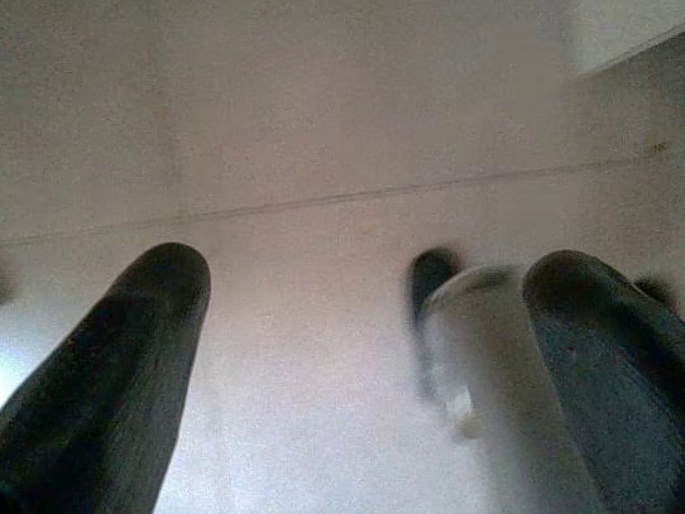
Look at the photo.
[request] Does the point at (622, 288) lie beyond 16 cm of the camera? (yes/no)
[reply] no
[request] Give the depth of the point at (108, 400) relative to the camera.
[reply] 6.1 cm
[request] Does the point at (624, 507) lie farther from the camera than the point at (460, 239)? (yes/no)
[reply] no
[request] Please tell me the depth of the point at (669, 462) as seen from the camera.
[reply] 6.4 cm
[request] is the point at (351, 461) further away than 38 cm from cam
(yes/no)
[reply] yes
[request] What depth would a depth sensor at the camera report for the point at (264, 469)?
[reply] 63.5 cm
